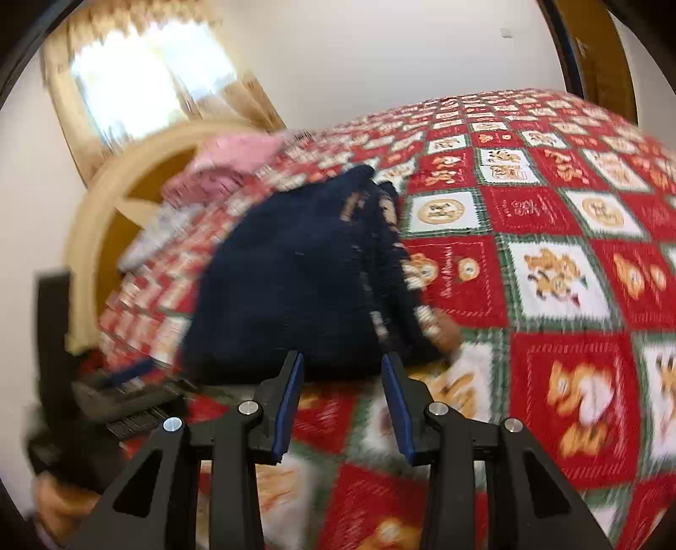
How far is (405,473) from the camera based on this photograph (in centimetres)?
10.9

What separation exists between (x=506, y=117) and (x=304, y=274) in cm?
61.0

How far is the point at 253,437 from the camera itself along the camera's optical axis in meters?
0.068

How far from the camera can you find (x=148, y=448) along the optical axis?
5.1 cm

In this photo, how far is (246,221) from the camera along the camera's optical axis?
0.962 ft

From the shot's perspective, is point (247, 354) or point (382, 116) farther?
point (382, 116)

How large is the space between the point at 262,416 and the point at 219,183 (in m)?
1.102

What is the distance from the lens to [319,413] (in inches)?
6.10

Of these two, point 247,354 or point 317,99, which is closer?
point 247,354

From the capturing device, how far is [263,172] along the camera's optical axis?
2.895 feet

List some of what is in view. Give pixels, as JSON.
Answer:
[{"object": "window", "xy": [140, 80]}]

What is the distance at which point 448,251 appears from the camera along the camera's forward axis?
0.200 m

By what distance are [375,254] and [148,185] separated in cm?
133.2

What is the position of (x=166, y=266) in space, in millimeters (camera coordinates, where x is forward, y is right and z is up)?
(587, -472, 67)

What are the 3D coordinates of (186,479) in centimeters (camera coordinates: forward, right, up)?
(5.2, -4.6, -5.6)

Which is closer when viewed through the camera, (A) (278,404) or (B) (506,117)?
(A) (278,404)

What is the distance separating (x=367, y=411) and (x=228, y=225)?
0.554 metres

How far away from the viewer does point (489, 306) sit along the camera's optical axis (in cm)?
15.0
